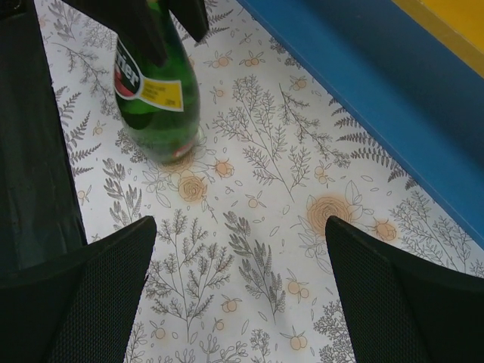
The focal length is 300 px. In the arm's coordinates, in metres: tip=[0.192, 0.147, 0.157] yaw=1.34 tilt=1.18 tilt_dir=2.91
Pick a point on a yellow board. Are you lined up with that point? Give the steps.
Yellow board: pixel (454, 22)
Going straight down, the gripper lands at: (242, 250)
Error right in the image ≈ 0.134 m
Error up in the image ≈ 0.126 m
Image right, in the arm's axes = (cos(yaw), sin(yaw)) = (cos(1.34), sin(1.34)) = (0.229, 0.973)
Image up, in the arm's axes = (-sin(yaw), cos(yaw)) = (-0.973, 0.229)
Move = error right · image right + error up · image up = 0.134 · (0.229, 0.973) + 0.126 · (-0.973, 0.229) = (-0.092, 0.159) m
Target = tip + move = (0.192, 0.147) + (-0.092, 0.159) = (0.100, 0.306) m
Distance to move = √((-0.092)² + 0.159²) = 0.184 m
Lined up (within 0.02 m)? 0.184 ≥ 0.02, so no
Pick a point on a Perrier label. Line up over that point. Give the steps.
Perrier label: pixel (156, 97)
Going straight down, the gripper lands at: (242, 250)
Error right in the image ≈ -0.057 m
Error up in the image ≈ 0.088 m
Image right, in the arm's axes = (cos(yaw), sin(yaw)) = (cos(1.34), sin(1.34)) = (0.229, 0.973)
Image up, in the arm's axes = (-sin(yaw), cos(yaw)) = (-0.973, 0.229)
Move = error right · image right + error up · image up = -0.057 · (0.229, 0.973) + 0.088 · (-0.973, 0.229) = (-0.099, -0.035) m
Target = tip + move = (0.192, 0.147) + (-0.099, -0.035) = (0.093, 0.112) m
Distance to move = √((-0.099)² + (-0.035)²) = 0.105 m
Lined up before moving (within 0.02 m)? 0.105 ≥ 0.02, so no
